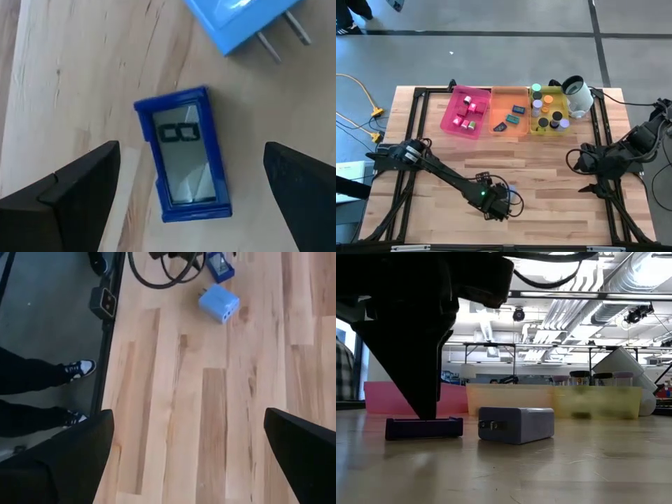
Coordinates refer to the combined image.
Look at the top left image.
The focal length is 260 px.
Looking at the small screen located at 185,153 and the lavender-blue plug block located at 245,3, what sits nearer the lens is the lavender-blue plug block.
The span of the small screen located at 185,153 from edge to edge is 3.2 cm.
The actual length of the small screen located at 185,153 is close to 6.3 cm.
